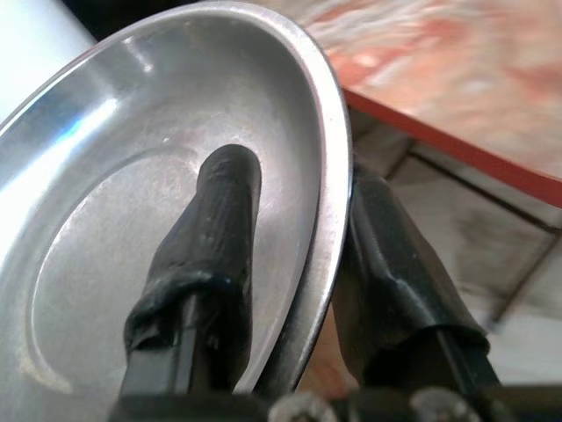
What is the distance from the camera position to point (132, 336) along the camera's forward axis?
2.56 inches

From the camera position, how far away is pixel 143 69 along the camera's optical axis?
170 mm

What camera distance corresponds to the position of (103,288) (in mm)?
138

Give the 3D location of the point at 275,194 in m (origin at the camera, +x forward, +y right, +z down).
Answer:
(0.119, -0.002, -0.004)

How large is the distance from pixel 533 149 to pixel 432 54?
0.402 ft

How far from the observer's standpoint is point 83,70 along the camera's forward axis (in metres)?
0.177

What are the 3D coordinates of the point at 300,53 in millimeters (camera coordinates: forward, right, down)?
(103, 6, -44)

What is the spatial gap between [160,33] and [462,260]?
973mm

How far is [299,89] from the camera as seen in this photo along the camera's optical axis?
0.350 ft

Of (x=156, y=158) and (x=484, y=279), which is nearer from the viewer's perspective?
(x=156, y=158)

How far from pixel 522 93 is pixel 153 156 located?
0.624ft

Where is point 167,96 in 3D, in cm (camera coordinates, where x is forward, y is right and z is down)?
(16.9, -5.3, -5.2)

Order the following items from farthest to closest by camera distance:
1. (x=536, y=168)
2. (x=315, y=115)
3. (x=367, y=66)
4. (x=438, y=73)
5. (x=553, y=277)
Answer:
(x=553, y=277) > (x=367, y=66) > (x=438, y=73) > (x=536, y=168) > (x=315, y=115)

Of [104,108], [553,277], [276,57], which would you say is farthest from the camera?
[553,277]

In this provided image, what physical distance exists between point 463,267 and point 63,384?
98.0 centimetres

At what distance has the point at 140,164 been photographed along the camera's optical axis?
16.8 cm

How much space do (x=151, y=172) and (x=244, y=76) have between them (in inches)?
2.40

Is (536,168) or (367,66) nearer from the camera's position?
(536,168)

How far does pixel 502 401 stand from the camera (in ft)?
0.180

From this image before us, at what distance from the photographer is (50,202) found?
181mm

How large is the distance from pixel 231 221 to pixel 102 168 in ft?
0.471

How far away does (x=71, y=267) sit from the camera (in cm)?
15.5

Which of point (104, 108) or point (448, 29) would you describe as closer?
point (104, 108)
